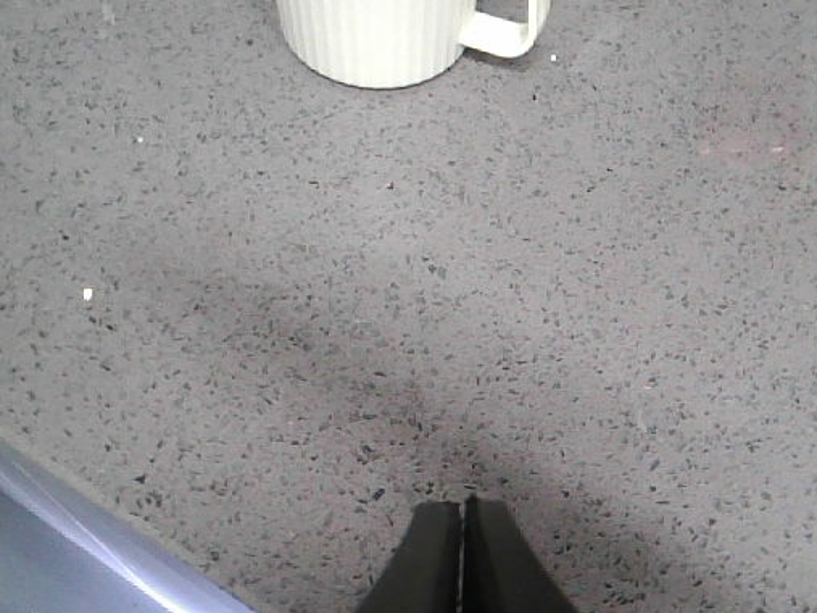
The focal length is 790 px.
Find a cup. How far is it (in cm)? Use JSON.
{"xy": [373, 44], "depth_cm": 28.1}
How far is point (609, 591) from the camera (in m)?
0.213
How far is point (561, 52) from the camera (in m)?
0.319
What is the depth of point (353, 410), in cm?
23.4
